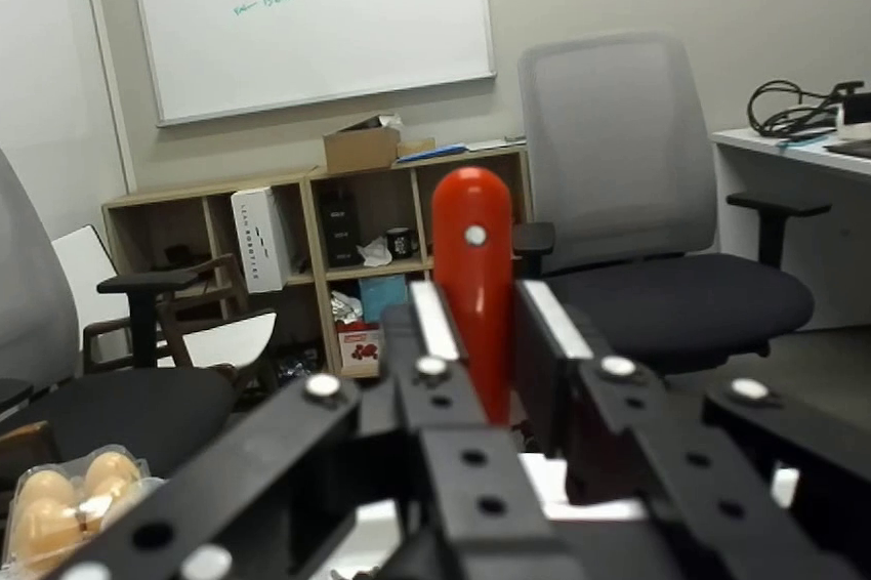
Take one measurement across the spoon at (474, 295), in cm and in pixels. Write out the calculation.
Actual span ≈ 1.5 cm
Endpoints: (444, 296), (512, 295)
Span in the image = sqrt((512 - 444)^2 + (296 - 295)^2) = 68 px
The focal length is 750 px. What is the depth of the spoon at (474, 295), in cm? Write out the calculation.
Distance = focal length * actual span / span in the image = 750 * 1.5 / 68 = 16.5 cm
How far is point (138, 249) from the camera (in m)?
3.015
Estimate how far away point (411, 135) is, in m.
2.987
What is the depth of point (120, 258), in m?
2.864
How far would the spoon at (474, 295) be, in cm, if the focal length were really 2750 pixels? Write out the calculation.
Distance = focal length * actual span / span in the image = 2750 * 1.5 / 68 = 60.7 cm
